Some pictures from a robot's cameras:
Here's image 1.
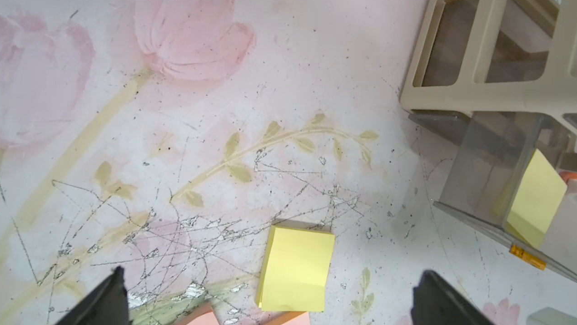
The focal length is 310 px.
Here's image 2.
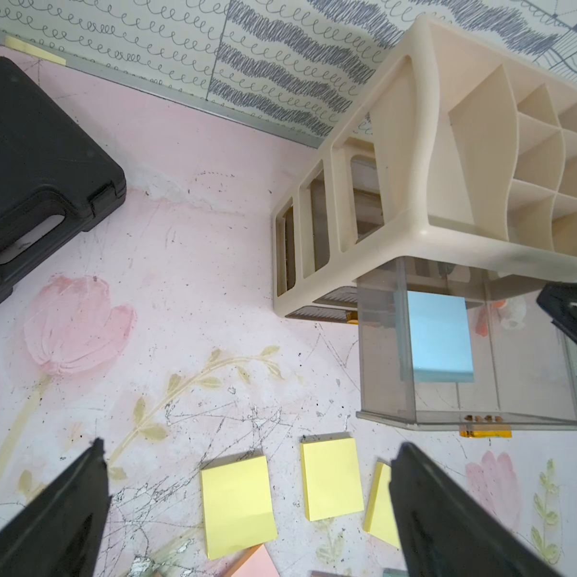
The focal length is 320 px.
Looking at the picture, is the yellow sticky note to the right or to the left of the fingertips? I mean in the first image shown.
right
